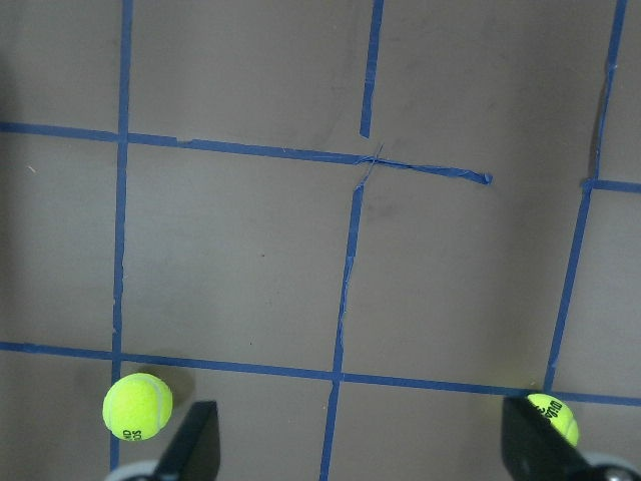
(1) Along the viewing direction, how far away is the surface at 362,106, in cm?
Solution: Approximately 46.5 centimetres.
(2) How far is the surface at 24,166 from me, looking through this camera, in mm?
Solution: Estimated at 474 millimetres.
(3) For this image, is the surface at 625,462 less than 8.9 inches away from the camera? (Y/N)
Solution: N
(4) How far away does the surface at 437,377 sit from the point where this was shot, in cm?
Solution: Roughly 51.6 centimetres.
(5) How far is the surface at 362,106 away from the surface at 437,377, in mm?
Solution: Best guess: 303 millimetres.
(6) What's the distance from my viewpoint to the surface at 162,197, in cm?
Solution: 48.0 centimetres or so.
